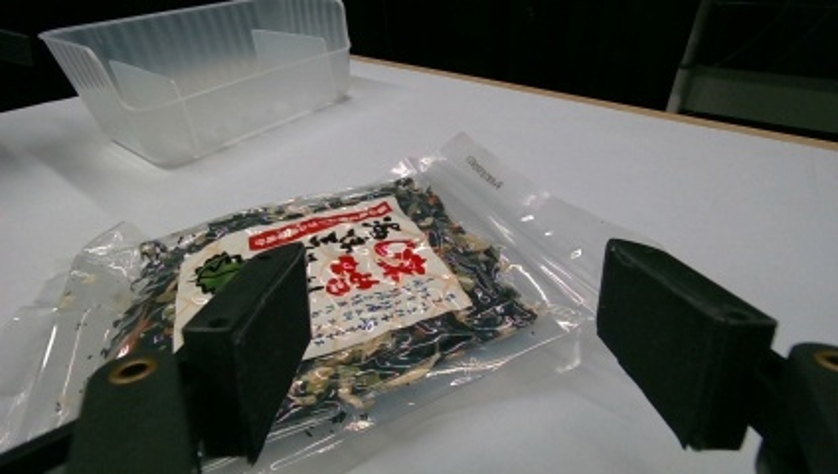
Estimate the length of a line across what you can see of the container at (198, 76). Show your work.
True size ≈ 23.1 cm
Edge pixels: (85, 102), (348, 60)
Size in pixels = √((348 − 85)² + (102 − 60)²) = 266 px
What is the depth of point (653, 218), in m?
0.253
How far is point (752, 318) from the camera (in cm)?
6.6
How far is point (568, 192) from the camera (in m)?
0.282
